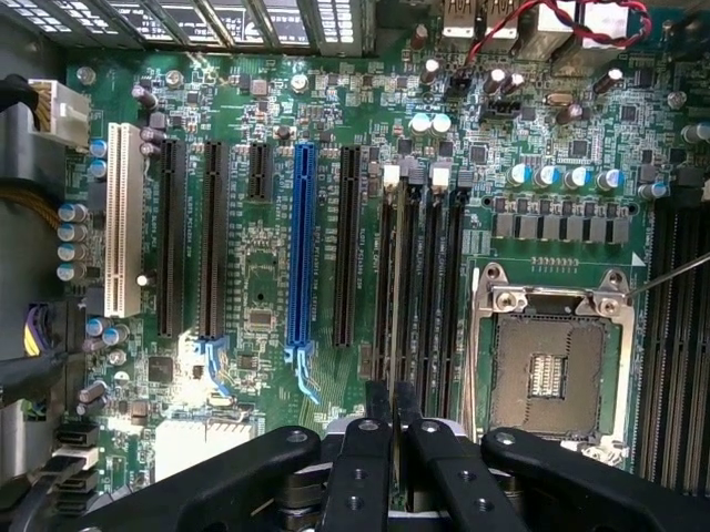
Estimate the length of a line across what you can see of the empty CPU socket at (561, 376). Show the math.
Real size ≈ 4.9 cm
Edge pixels: (495, 371), (600, 379)
Size in the image = √((600 − 495)² + (379 − 371)²) = 105 px
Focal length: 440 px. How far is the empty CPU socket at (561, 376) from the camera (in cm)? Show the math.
Distance = focal length × real size ÷ size in the image = 440 × 4.9 ÷ 105 = 20.5 cm
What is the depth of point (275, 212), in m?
0.201
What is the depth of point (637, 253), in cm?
19.8
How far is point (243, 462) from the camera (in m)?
0.091
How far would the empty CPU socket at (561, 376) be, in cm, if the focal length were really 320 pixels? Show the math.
Distance = focal length × real size ÷ size in the image = 320 × 4.9 ÷ 105 = 14.9 cm
